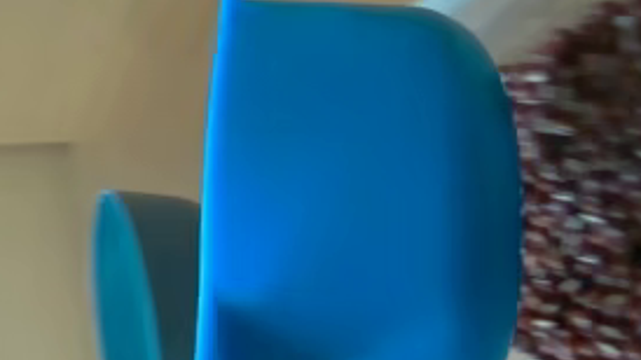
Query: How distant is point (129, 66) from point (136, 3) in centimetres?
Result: 6.9 cm
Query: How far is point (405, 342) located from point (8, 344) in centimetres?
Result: I get 111.8 cm.
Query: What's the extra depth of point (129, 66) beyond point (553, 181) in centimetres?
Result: Depth difference is 54.4 cm.
